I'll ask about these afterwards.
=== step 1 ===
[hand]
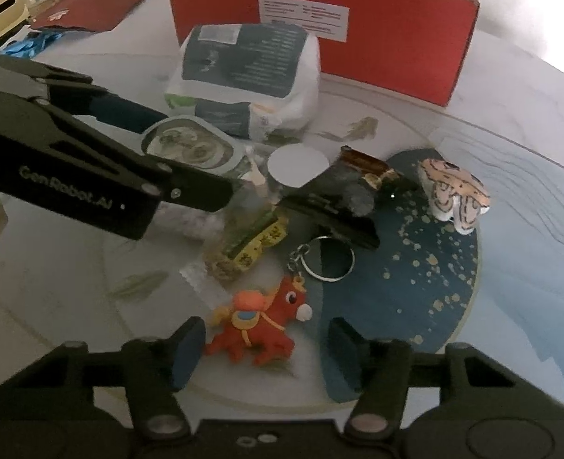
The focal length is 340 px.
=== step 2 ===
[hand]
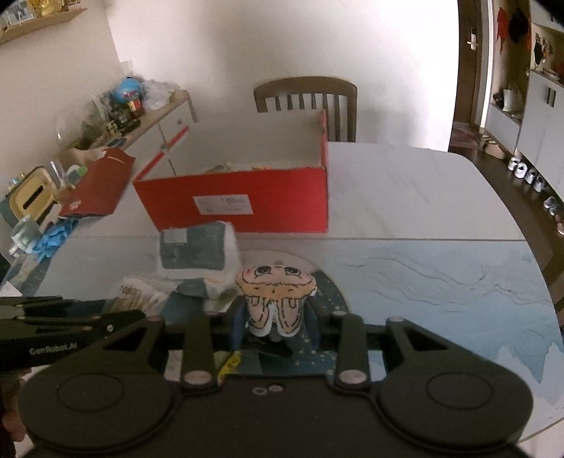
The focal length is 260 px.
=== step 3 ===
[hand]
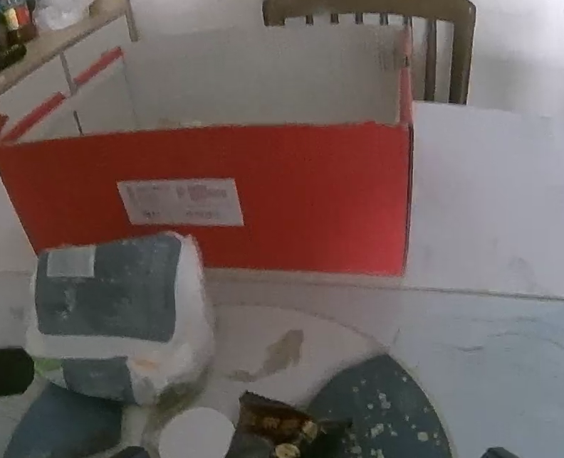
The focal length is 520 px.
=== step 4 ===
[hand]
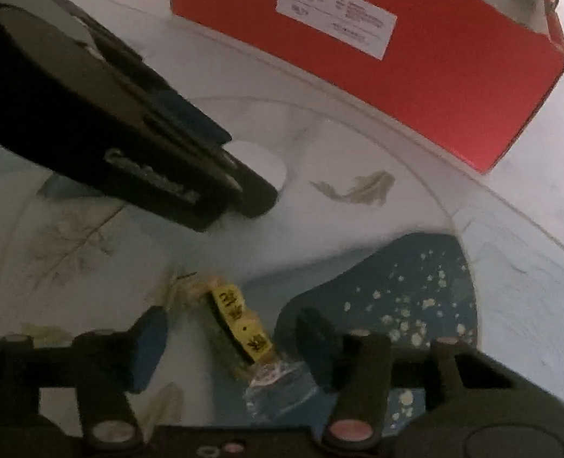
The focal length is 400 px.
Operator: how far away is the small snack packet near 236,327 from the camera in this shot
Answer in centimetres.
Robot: 15.8
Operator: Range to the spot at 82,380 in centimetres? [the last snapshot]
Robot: 6.8
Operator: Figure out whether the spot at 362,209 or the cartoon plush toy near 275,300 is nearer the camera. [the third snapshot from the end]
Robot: cartoon plush toy near 275,300
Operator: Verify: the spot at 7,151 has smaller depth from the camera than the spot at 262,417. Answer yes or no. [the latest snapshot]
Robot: no
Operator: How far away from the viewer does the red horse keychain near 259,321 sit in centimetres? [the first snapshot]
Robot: 16.2
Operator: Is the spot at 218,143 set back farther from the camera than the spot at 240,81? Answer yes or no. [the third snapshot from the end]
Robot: no
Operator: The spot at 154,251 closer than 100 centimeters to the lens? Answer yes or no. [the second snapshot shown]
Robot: yes
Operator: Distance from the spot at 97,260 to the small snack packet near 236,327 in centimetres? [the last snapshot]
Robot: 7.5
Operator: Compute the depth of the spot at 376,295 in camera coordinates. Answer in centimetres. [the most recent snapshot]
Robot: 19.4
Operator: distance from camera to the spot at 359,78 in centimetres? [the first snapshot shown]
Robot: 29.2
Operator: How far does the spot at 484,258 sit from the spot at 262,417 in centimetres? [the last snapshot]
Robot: 15.6
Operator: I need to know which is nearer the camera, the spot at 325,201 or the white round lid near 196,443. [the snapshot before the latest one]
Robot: white round lid near 196,443
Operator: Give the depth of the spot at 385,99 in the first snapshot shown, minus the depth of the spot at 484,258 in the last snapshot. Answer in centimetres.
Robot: 6.1
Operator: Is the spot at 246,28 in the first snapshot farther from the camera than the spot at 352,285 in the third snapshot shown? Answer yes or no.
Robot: no
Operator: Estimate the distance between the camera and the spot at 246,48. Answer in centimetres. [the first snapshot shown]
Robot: 23.0
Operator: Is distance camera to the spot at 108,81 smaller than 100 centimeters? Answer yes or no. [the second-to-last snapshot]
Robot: yes
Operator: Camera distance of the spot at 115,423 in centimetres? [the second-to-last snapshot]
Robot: 26.7
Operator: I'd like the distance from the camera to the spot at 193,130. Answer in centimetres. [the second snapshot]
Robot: 48.7
